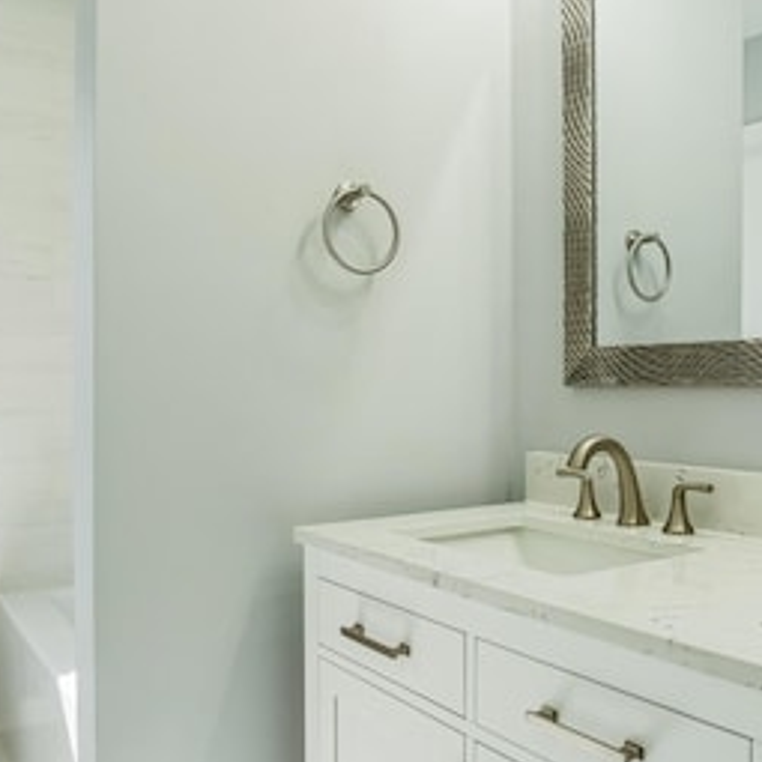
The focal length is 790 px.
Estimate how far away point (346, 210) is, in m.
1.580
